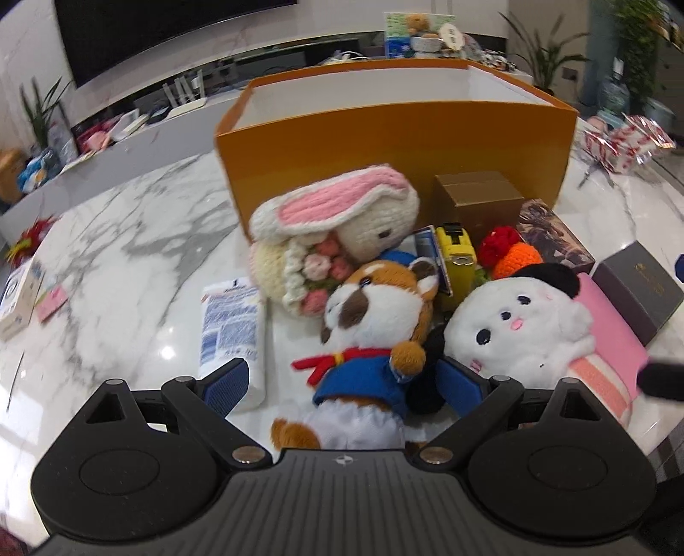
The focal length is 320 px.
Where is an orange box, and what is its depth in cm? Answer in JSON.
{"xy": [428, 118], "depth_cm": 19.2}
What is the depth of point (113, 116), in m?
1.246
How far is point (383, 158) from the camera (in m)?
0.212
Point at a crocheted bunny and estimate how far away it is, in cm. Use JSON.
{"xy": [350, 217], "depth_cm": 17.0}
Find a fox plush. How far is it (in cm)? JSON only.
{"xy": [376, 319], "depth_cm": 14.1}
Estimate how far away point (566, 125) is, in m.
0.198
